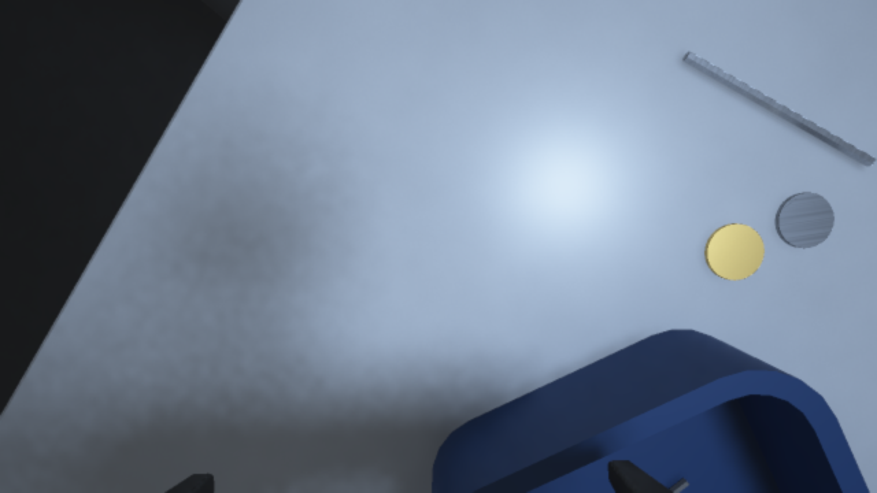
> Looking at this frame, how far are the fingertips from the spot at pixel column 62, row 401?
a. 15 centimeters
b. 7 centimeters
c. 4 centimeters
d. 32 centimeters
a.
> In the gripper frame, how far must I translate up or down so I'm aligned with the driver bit?
a. 11 centimeters up
b. 11 centimeters down
a.
> What's the along-axis gap between the gripper tips and the coin at column 805, row 219?
a. 10 centimeters
b. 17 centimeters
c. 5 centimeters
c.
> How far ahead, along the approach direction, is the coin at column 735, row 251 from the gripper fingers?
6 centimeters
> How far should the fingers shift up or down, in the wrist frame, to be in line with the coin at column 735, row 251?
a. 6 centimeters up
b. 6 centimeters down
a.
> What's the camera's distance to the driver bit?
a. 74 centimeters
b. 150 centimeters
c. 36 centimeters
d. 18 centimeters
d.
> hmm, the coin at column 735, row 251... left of my hand or right?
a. right
b. left
a.
> In the end effector's frame, what displacement reaches the spot at pixel column 644, row 364?
a. 8 centimeters to the right, 2 centimeters up, 4 centimeters forward
b. 8 centimeters to the left, 2 centimeters up, 4 centimeters forward
a.
